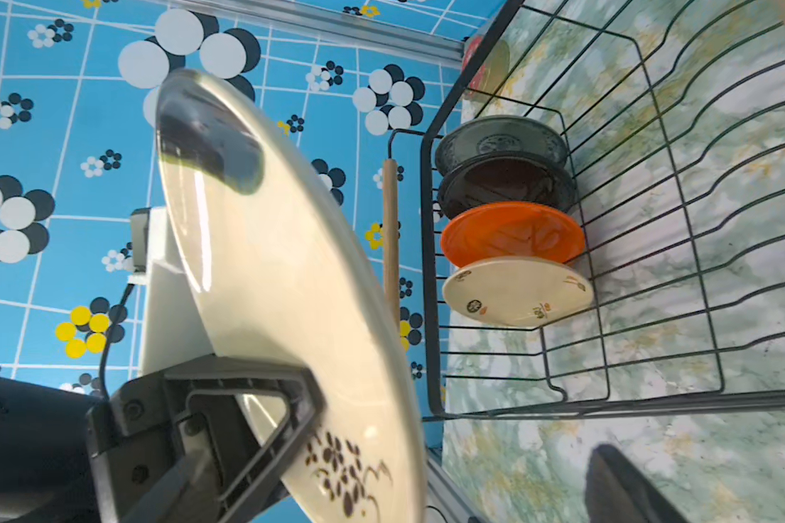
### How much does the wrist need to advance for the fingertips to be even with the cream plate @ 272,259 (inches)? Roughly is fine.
3 in

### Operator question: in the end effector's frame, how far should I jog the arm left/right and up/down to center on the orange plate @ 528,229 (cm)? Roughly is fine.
14 cm right; 16 cm down

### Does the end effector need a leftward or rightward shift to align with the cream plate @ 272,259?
Left

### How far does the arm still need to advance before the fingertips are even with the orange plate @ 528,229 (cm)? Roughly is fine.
37 cm

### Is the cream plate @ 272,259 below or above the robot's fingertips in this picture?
Above

